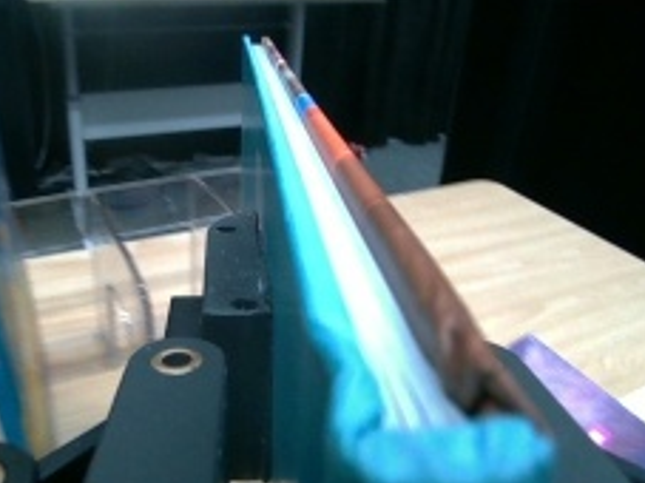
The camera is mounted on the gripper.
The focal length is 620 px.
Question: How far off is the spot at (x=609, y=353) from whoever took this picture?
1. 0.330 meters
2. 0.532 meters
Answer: 2. 0.532 meters

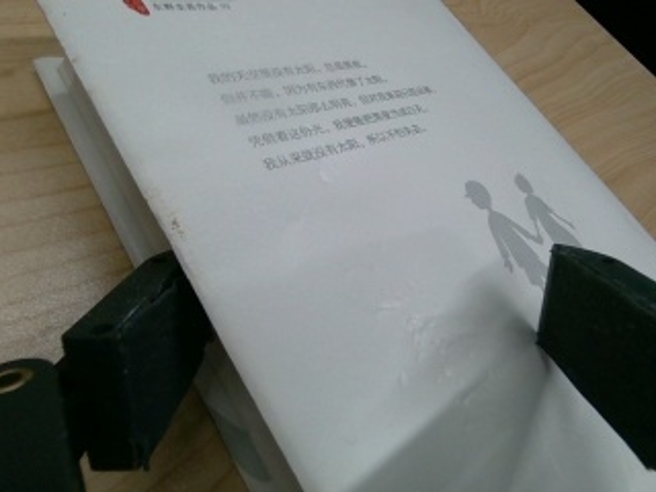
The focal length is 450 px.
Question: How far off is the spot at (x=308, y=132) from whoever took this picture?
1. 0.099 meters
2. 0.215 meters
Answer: 1. 0.099 meters

